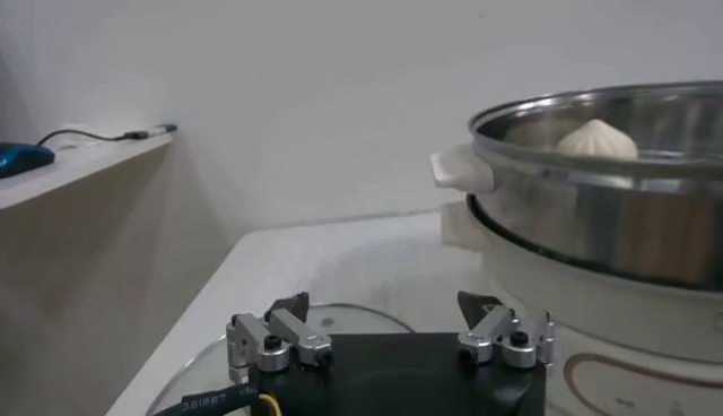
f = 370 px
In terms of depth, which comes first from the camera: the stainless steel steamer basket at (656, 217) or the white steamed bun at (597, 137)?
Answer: stainless steel steamer basket
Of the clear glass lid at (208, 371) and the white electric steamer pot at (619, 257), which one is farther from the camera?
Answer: clear glass lid
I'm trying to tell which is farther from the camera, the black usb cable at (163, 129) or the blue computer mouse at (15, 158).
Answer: black usb cable
